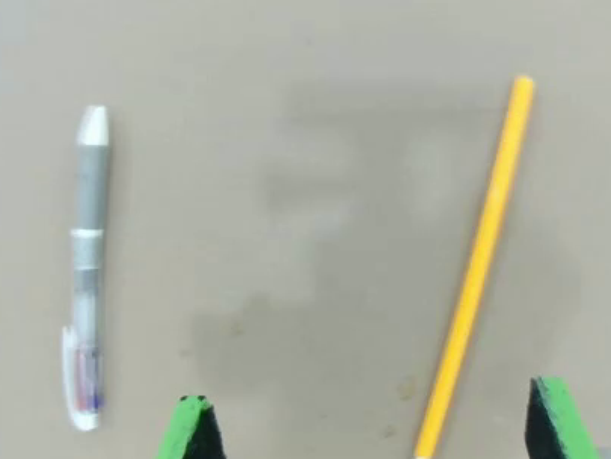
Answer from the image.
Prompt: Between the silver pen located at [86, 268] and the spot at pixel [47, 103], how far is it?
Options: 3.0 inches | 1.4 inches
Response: 3.0 inches

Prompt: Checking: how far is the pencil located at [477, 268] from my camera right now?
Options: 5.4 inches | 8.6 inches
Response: 8.6 inches

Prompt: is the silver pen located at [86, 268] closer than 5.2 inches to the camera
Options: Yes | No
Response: No

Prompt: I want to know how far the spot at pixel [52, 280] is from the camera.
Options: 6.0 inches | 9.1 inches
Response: 9.1 inches

